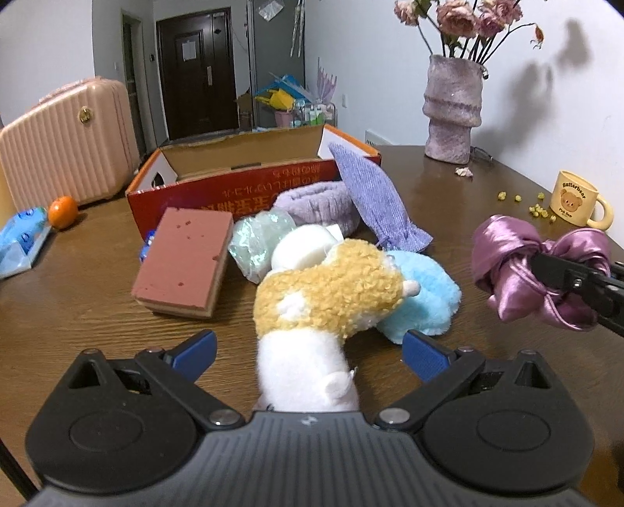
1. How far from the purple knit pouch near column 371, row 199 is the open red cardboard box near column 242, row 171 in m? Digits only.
0.149
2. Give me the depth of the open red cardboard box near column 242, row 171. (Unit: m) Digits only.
0.317
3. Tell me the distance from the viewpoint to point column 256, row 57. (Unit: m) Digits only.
2.333
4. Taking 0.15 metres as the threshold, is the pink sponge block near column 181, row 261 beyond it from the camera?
Yes
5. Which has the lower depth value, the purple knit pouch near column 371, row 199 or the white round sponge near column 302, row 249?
white round sponge
